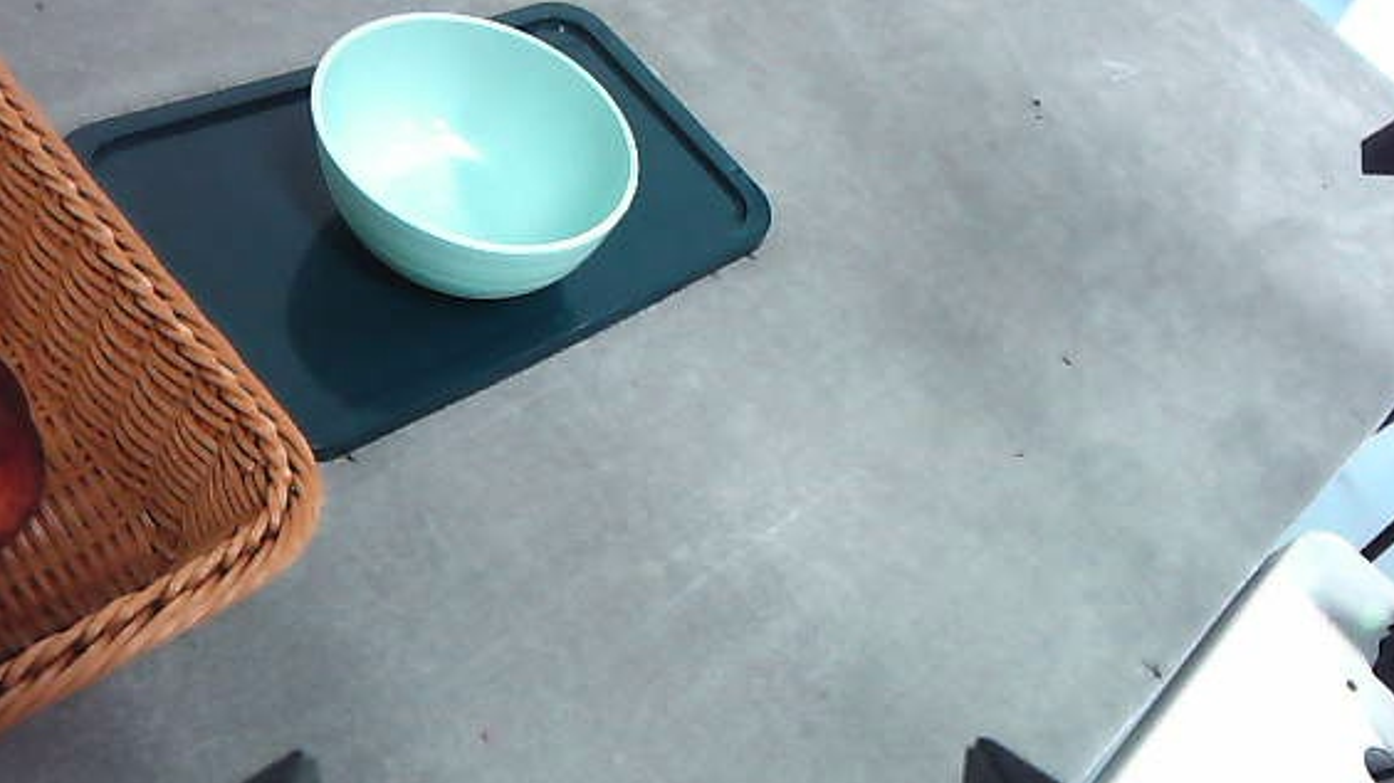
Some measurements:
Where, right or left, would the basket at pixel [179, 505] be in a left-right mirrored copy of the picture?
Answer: right
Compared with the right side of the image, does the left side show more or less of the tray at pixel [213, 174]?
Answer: more
